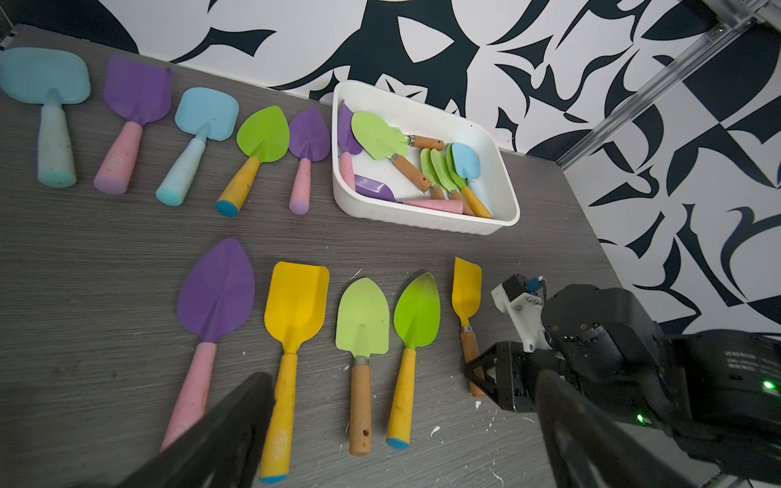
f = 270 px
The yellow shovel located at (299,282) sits 0.270 m from the gripper's fingertips.
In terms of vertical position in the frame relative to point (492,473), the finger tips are further up.
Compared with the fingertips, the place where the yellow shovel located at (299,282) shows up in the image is higher.
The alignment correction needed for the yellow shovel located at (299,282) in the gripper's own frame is 0.122 m to the left and 0.112 m down.
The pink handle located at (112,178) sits 0.383 m from the gripper's fingertips.
